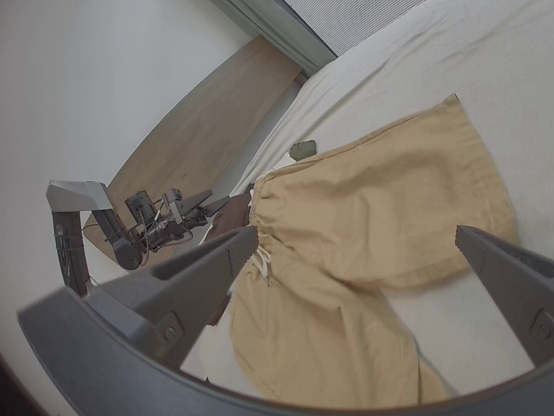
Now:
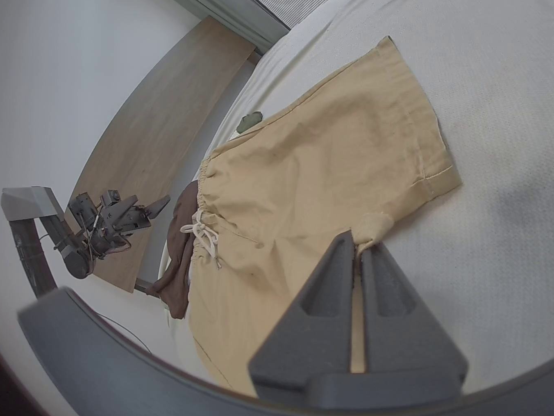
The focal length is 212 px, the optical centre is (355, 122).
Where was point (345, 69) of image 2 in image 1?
[411, 119]
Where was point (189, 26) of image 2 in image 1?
[240, 43]
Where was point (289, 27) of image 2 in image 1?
[336, 54]
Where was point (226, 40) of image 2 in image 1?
[275, 59]
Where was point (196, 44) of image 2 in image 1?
[246, 62]
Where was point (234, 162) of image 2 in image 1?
[292, 188]
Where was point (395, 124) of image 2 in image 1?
[467, 185]
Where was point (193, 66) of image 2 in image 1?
[242, 82]
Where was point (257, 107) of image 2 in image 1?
[309, 134]
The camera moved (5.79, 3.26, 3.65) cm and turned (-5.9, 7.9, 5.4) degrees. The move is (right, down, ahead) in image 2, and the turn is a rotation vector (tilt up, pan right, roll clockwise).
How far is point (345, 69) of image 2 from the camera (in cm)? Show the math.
Same point in image 1: (411, 119)
Lens distortion: small
Corrected for the turn = (411, 119) rotated by (5.9, -7.9, -5.4) degrees = (379, 94)
Shift in x = 379 − 345 = 34 px
Pixels from centre = 379 − 355 = 24 px
Depth = (focal length × move right − pixels from centre × move ahead) / shift = (212 × 5.79 − 24 × 3.65) / 34 = (1227.48 − 87.6) / 34 = 1139.88 / 34 = 33.5 cm
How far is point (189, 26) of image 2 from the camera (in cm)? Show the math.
Same point in image 1: (240, 43)
Lens distortion: too large to triangulate
Estimated depth ≈ 107.7 cm
